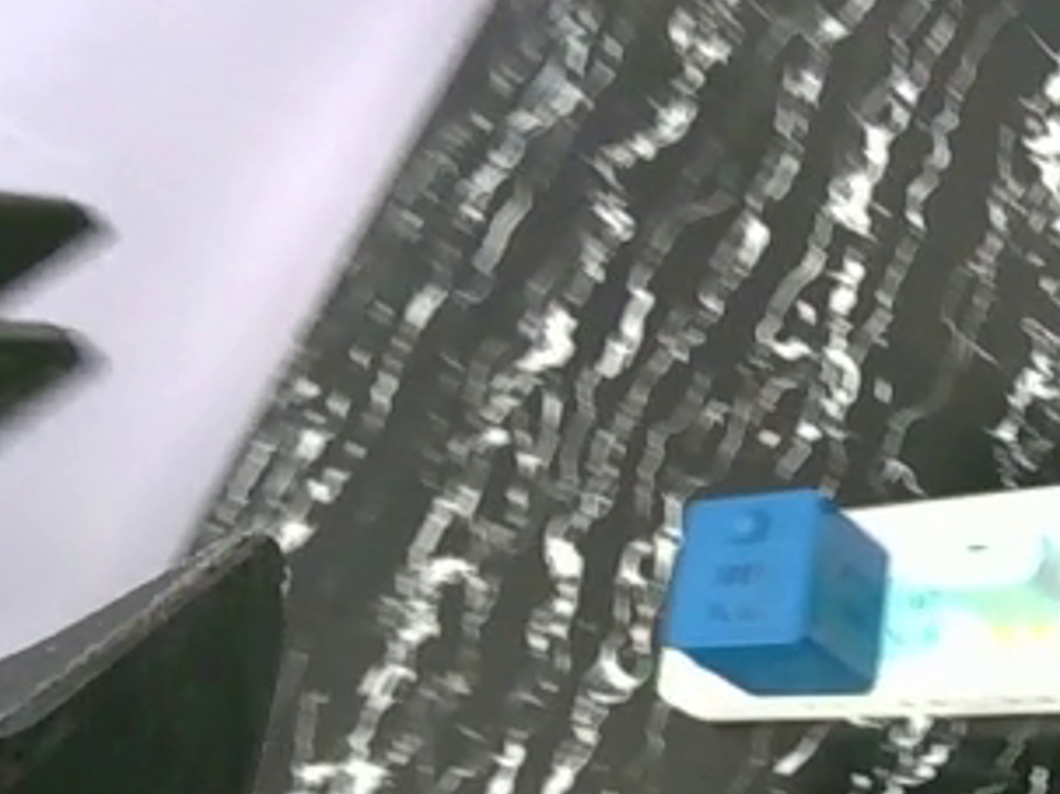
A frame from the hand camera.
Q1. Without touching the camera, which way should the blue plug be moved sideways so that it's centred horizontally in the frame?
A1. Left

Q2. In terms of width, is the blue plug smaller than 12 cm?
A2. Yes

